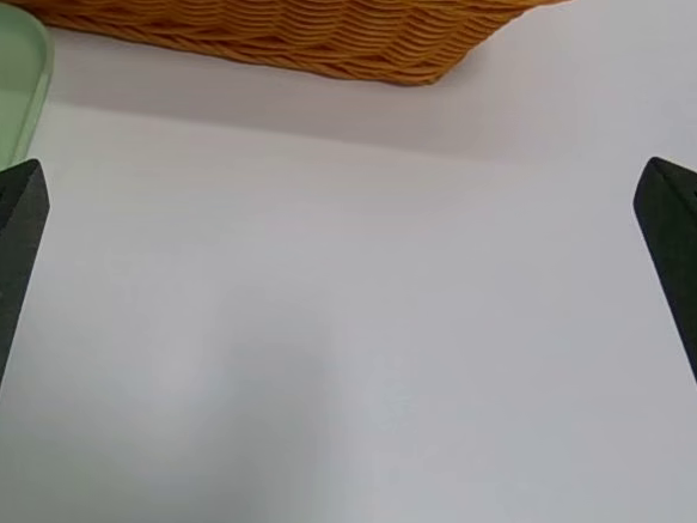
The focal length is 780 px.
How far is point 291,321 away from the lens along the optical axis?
0.954 ft

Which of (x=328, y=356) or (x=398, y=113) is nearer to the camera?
(x=328, y=356)

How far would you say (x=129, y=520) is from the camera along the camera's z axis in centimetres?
23.7

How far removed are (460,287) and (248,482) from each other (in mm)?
118

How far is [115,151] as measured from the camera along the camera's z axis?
12.52 inches

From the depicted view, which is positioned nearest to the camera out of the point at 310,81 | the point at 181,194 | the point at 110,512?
the point at 110,512

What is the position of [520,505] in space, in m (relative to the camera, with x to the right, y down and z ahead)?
(0.056, 0.081, 0.270)

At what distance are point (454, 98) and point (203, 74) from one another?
0.400 feet

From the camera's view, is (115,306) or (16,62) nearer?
(115,306)

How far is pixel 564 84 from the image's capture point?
0.405 m

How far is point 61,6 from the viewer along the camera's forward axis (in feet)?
1.095

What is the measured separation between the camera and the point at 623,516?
0.906 feet

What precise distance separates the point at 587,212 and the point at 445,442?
138mm

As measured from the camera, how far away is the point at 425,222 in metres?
0.333

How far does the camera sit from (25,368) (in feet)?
0.841

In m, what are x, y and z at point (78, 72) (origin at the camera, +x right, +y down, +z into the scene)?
(-0.122, -0.085, 0.338)

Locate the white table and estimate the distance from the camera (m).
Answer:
(410, 357), 0.294 m

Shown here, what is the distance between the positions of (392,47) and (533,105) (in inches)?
3.45
